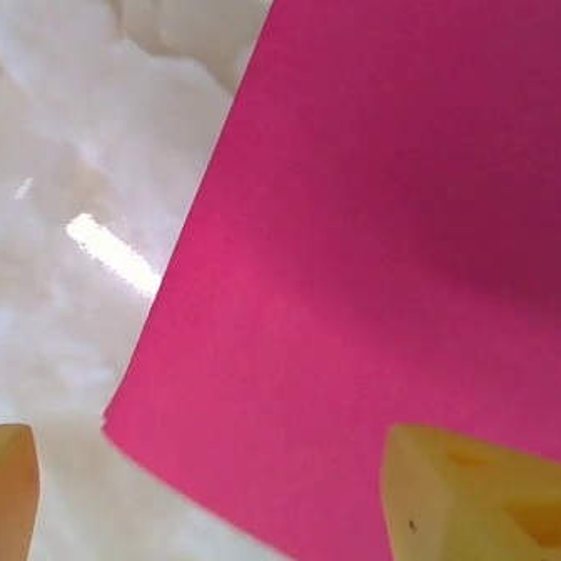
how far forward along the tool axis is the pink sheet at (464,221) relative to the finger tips Close to 0.041 m.
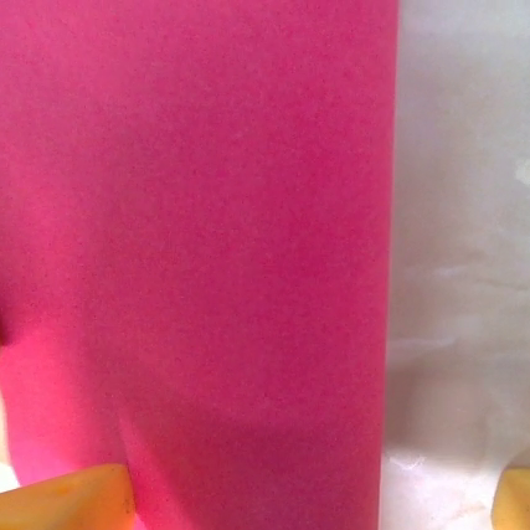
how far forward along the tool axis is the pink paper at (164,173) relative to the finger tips Close to 0.011 m.
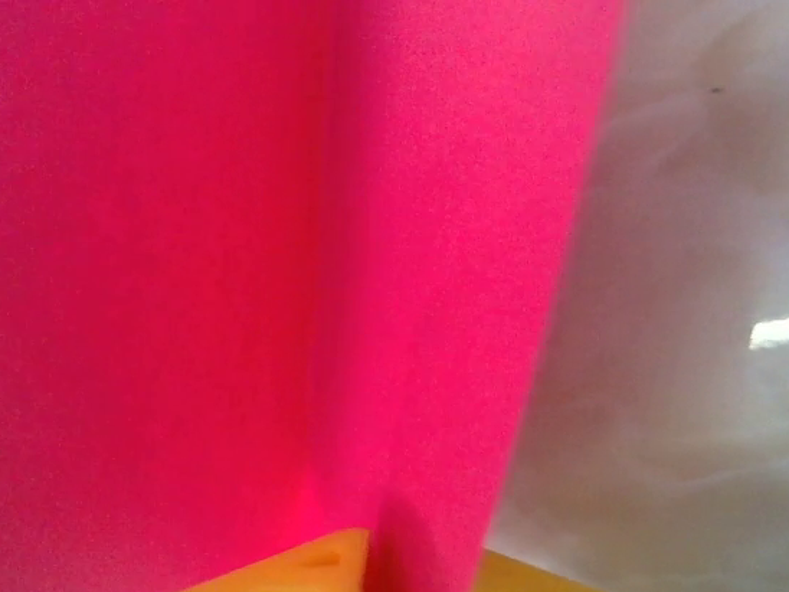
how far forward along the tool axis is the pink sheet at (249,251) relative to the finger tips Close to 0.052 m.
